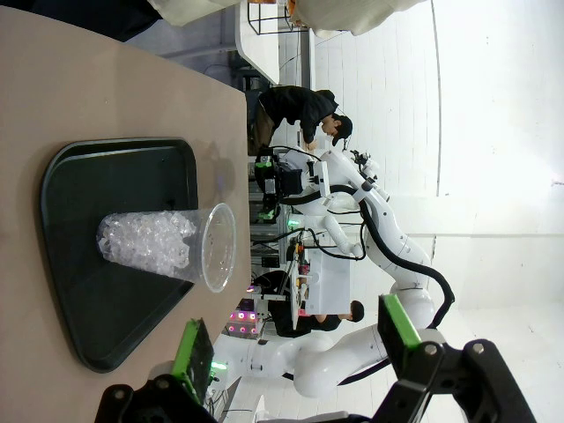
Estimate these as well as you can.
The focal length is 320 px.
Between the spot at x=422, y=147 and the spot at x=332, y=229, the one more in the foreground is the spot at x=332, y=229.
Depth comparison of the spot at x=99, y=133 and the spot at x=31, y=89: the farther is the spot at x=99, y=133.
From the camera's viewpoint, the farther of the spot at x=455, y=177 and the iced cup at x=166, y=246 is the spot at x=455, y=177.
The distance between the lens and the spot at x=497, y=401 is 7 cm.
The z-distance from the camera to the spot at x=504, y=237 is 391 cm.
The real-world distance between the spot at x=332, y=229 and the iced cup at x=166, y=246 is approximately 236 cm.
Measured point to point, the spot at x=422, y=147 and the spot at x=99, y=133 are 410 cm apart.
